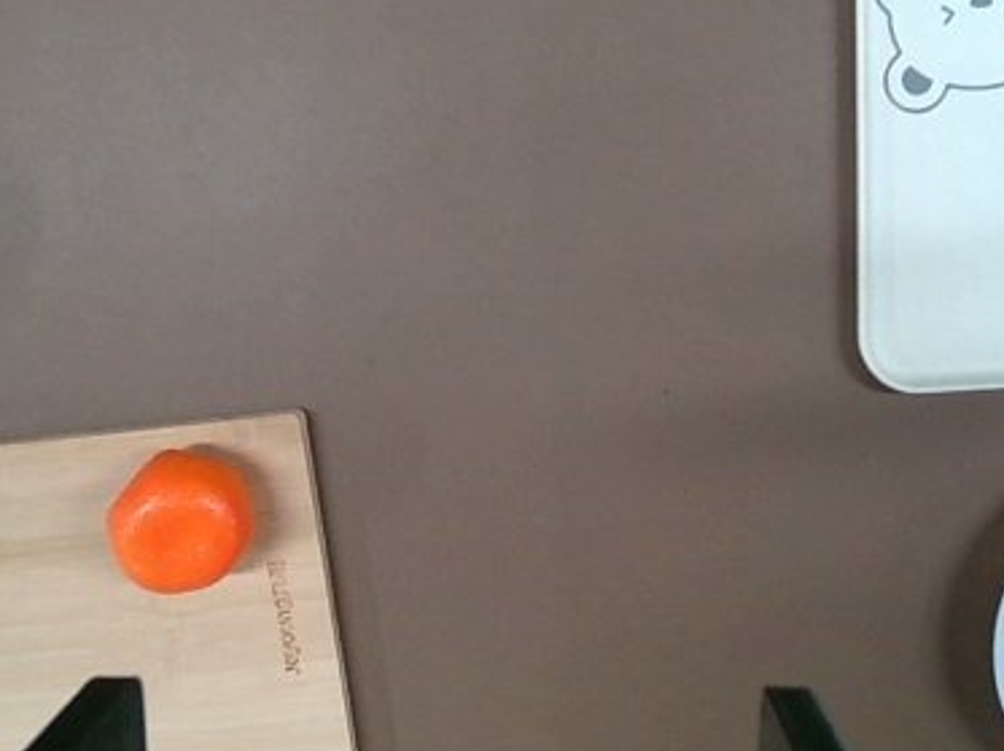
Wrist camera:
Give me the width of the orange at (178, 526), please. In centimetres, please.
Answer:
7.5 centimetres
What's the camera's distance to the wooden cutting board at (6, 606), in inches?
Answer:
23.5 inches
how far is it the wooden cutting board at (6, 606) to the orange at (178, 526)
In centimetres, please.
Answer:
15.1 centimetres
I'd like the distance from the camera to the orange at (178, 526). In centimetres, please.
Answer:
53.1 centimetres
